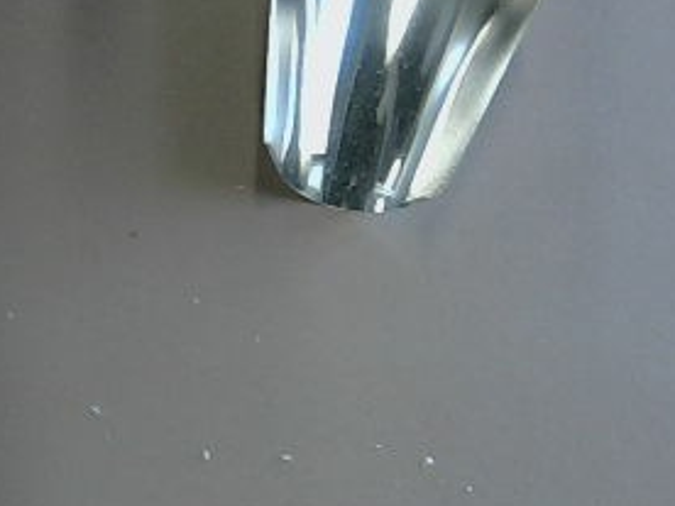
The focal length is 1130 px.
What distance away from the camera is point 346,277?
42.1 centimetres

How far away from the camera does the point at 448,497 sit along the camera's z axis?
1.385ft

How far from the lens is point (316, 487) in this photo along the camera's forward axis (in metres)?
0.413

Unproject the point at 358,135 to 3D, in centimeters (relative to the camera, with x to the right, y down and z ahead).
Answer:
(0.7, -4.2, 41.1)

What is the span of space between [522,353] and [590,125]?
0.296ft

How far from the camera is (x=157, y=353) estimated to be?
1.332 ft

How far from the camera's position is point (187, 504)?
40.4 cm

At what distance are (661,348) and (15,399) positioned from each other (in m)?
0.238

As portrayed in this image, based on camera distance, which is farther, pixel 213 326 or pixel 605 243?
pixel 605 243

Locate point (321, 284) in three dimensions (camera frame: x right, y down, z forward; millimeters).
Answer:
(-6, 12, 419)

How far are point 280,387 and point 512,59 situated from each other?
15.3 cm

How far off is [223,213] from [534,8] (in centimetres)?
13.3

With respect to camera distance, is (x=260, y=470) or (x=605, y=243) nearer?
(x=260, y=470)

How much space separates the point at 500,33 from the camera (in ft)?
1.354

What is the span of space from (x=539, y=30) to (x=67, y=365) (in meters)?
0.218

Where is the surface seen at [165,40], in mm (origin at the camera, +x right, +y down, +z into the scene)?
(-64, -79, 415)

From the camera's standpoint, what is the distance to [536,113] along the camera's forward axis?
1.444ft

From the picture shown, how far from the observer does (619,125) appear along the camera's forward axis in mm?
446

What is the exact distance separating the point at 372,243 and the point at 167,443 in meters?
0.105

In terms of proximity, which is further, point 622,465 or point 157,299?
point 622,465

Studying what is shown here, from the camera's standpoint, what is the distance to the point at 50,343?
39.9 cm
